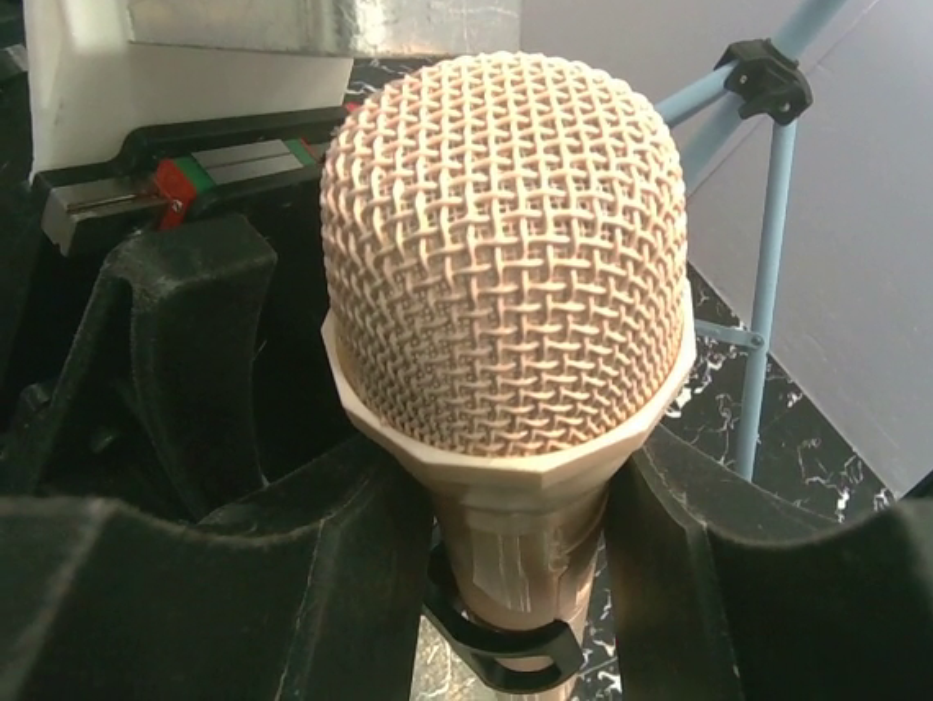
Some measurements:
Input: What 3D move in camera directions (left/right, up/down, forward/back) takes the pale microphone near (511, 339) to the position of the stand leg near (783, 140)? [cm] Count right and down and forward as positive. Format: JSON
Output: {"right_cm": 16.0, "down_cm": -11.0, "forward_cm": 32.0}
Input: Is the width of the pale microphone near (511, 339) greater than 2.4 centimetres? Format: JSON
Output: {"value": true}
